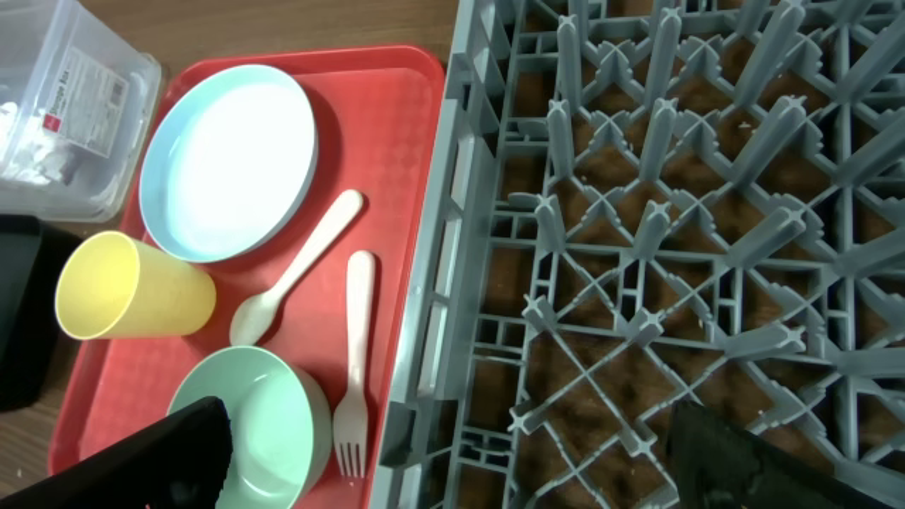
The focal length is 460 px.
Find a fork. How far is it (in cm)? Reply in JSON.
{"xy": [349, 416], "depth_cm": 31.2}
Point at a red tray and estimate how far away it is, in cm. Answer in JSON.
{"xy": [372, 85], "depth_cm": 39.1}
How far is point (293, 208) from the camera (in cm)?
36.3
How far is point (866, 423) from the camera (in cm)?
23.1
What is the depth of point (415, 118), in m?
0.370
